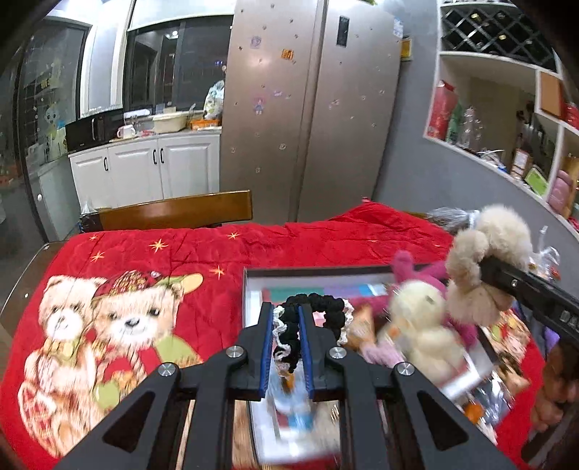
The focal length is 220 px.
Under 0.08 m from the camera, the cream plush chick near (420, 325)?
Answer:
No.
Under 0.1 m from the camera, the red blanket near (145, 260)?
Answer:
No.
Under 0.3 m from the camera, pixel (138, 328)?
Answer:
Yes.
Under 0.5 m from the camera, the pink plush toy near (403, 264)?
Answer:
Yes.
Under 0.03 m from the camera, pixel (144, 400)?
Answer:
No.
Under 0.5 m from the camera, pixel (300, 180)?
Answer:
No.
